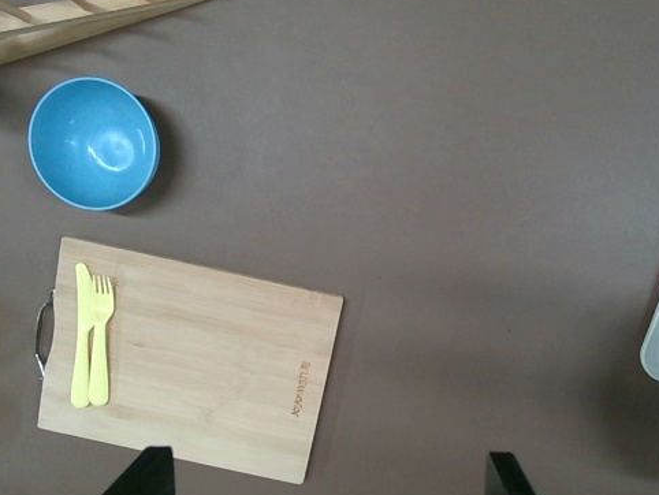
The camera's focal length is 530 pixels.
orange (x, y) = no orange in view
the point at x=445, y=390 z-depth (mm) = 625
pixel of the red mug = red mug not visible
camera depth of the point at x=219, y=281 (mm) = 616
